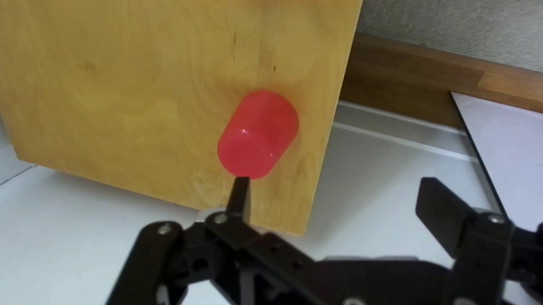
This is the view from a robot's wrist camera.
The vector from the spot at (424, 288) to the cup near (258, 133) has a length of 21.8 cm.
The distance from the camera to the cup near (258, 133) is 28.8 cm.
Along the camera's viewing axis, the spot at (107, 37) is 36.4 cm out.
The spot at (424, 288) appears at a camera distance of 8.4 cm.
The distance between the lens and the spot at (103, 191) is 57.3 cm.
